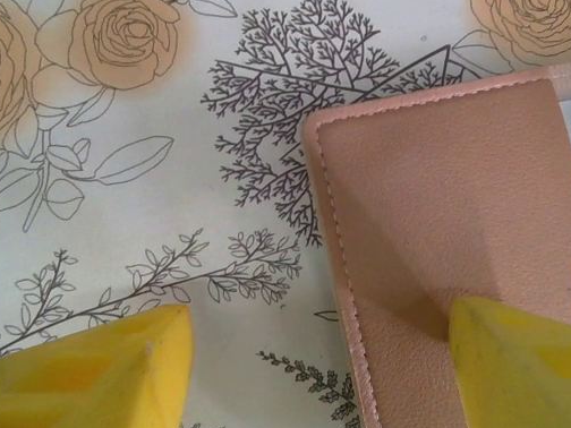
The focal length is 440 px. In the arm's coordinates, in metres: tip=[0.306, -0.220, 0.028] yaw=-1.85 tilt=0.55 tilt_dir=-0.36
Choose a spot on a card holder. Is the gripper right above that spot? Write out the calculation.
Card holder: at (449, 189)
Where the gripper would land: (319, 310)
Error right in the image ≈ 0.027 m
Error up in the image ≈ 0.028 m
Image right, in the arm's axes = (cos(yaw), sin(yaw)) = (cos(-1.85), sin(-1.85)) = (-0.276, -0.961)
Image up, in the arm's axes = (-sin(yaw), cos(yaw)) = (0.961, -0.276)
Move = error right × image right + error up × image up = 0.027 × (-0.276, -0.961) + 0.028 × (0.961, -0.276) = (0.019, -0.034) m
New position = tip + move = (0.306, -0.220) + (0.019, -0.034) = (0.325, -0.254) m
Distance to move = √(0.019² + (-0.034)²) = 0.039 m
Lined up (within 0.02 m)? 0.039 ≥ 0.02, so no
